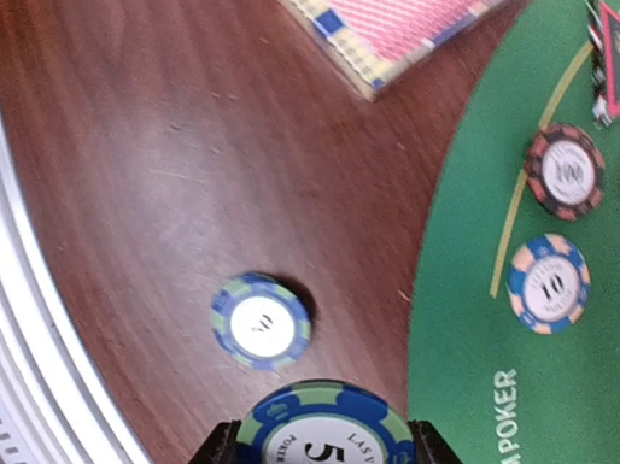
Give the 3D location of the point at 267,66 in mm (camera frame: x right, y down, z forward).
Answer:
(-19, -74, 173)

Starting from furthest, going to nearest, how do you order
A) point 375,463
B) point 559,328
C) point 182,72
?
point 182,72 → point 559,328 → point 375,463

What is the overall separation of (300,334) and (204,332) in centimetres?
4.7

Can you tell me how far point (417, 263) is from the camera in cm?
17.2

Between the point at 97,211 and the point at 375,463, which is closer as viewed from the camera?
the point at 375,463

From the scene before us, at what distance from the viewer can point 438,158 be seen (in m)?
0.169

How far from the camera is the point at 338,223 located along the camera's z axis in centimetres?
17.4

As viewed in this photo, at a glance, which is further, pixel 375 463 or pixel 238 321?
pixel 238 321

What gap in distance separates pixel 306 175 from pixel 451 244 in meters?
0.069

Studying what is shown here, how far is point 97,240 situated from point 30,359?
9.0 cm

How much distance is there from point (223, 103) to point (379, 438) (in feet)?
0.496

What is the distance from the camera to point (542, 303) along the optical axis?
0.155 m

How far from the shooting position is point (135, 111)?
7.07 inches

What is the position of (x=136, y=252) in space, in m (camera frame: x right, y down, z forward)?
(-0.082, 0.010, 0.183)

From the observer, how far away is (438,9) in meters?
0.133

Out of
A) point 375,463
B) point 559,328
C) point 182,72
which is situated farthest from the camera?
point 182,72

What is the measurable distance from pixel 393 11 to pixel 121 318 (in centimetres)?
18.3

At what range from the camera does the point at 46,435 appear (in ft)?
0.635

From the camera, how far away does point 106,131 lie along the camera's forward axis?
18.1 cm

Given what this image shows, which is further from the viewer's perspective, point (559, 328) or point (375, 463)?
point (559, 328)

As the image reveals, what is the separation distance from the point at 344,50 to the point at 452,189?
74 mm

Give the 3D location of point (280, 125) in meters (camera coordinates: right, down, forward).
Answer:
(-0.013, -0.046, 0.174)

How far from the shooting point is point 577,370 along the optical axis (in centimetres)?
16.5
